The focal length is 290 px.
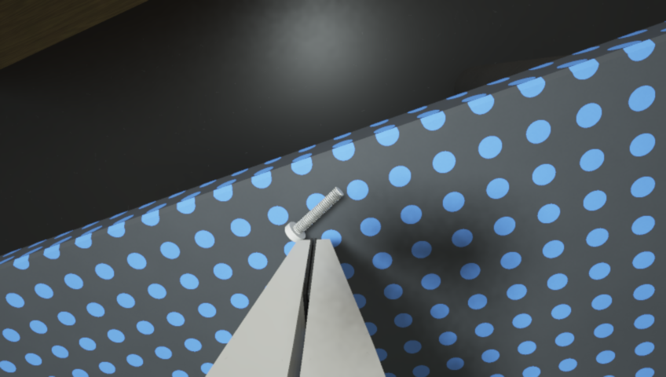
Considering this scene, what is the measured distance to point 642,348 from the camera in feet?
0.499

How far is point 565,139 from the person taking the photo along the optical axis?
0.117 m

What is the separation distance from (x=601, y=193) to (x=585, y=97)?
0.140ft

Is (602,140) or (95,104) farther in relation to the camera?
(95,104)

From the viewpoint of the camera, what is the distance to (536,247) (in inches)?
5.27

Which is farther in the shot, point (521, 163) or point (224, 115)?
point (224, 115)

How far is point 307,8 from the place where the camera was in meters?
0.645

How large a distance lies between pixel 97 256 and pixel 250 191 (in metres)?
0.085

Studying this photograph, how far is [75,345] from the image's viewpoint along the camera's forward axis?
16.3cm

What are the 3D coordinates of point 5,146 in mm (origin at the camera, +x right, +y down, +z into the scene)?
(-862, -111, 774)

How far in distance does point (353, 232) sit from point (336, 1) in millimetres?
661

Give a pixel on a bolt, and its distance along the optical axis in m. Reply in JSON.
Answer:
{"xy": [310, 217], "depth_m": 0.124}

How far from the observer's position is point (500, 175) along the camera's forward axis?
4.84 inches

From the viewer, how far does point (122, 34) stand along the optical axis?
26.54 inches

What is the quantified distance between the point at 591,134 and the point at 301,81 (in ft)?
2.133

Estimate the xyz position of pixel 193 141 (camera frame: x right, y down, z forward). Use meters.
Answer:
(-0.358, -0.120, 0.754)

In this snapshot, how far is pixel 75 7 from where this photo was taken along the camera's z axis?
57.4cm
